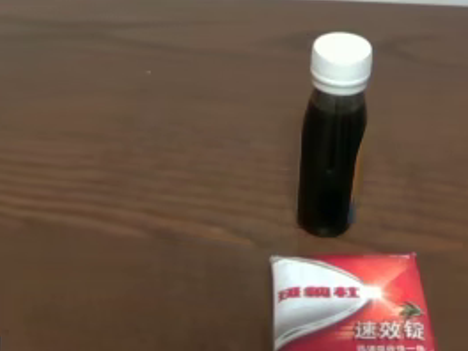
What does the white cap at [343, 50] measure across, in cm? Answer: 2.9 centimetres
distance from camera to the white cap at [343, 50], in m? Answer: 0.280 metres
